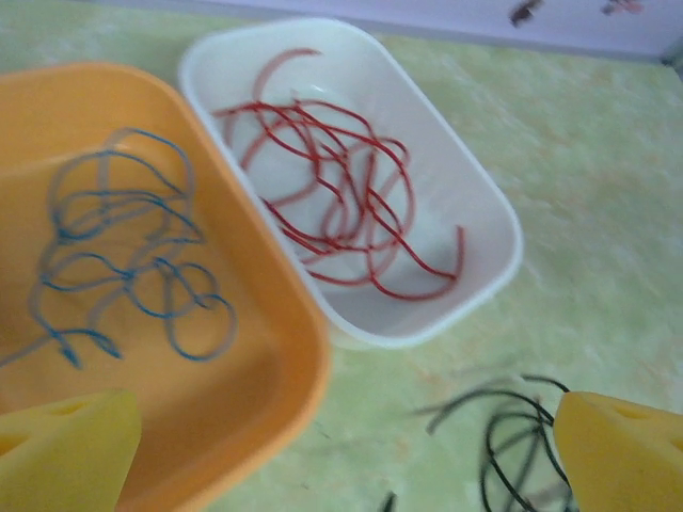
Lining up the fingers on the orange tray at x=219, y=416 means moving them 7 centimetres left and 13 centimetres down.
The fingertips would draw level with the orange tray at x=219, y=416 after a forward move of 10 centimetres.
